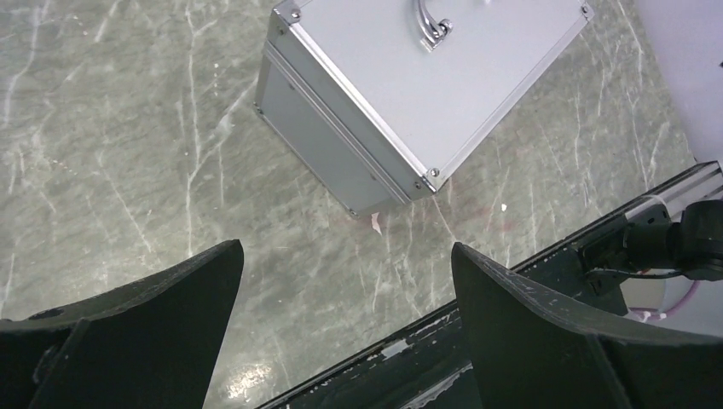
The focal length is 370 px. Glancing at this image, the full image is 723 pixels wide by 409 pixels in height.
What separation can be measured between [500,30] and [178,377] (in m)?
0.307

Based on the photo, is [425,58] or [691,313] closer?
[425,58]

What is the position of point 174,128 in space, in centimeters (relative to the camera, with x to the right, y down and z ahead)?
(-17.5, -7.4, 34.3)

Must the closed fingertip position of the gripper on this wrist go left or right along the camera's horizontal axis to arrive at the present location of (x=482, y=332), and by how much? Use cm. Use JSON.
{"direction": "right", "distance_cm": 4.3}

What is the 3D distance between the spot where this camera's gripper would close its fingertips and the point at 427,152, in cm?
12.2

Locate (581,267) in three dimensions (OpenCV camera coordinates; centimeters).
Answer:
(29.9, 8.2, 49.5)

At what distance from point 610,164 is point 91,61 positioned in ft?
2.157

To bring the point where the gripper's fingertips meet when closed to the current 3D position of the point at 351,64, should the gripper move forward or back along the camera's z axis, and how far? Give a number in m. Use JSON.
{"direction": "forward", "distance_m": 0.087}

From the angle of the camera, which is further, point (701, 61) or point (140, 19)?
point (701, 61)

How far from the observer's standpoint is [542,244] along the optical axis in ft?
1.574

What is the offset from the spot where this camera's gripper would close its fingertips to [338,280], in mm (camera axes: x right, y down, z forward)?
(-16, 59, 229)

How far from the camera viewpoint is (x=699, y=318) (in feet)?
1.841

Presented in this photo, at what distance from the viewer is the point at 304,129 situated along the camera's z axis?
0.317m

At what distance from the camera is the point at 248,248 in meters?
0.352

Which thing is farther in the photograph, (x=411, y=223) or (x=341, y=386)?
(x=411, y=223)

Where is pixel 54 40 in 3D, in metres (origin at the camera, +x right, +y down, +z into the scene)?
(-0.268, -0.146, 0.319)

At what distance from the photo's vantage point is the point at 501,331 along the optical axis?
0.317 feet

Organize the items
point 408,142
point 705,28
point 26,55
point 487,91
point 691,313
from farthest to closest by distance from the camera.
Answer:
point 705,28 > point 691,313 > point 26,55 > point 487,91 > point 408,142

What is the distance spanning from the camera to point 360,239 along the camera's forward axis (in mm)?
392

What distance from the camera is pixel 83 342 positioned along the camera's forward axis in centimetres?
6.5

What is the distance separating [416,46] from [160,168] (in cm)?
24.8

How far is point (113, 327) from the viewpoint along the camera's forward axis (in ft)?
0.238

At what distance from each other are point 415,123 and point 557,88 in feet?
1.289

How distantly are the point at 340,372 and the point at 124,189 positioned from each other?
26.5 cm

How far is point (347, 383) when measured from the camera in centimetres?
36.6

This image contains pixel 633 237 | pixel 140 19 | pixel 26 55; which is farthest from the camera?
pixel 633 237

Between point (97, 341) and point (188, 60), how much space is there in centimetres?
35.4
